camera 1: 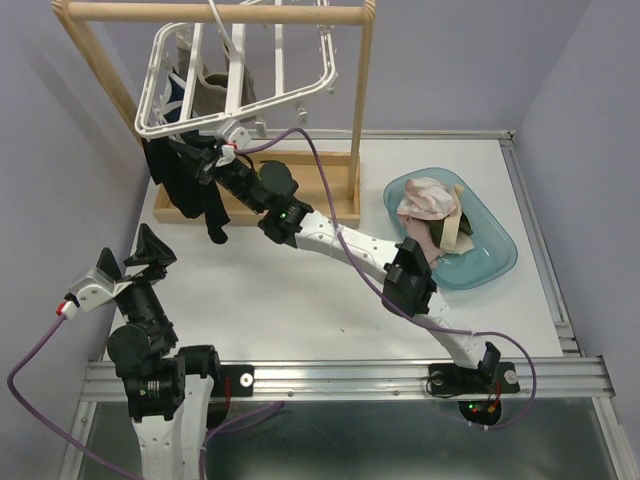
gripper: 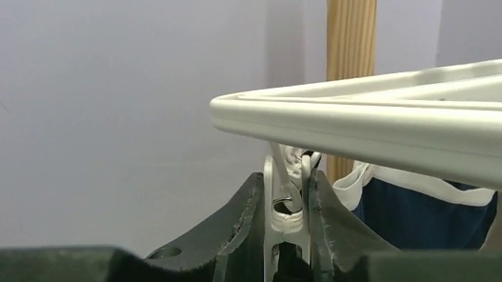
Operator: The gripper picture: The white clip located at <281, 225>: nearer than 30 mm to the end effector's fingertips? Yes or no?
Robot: Yes.
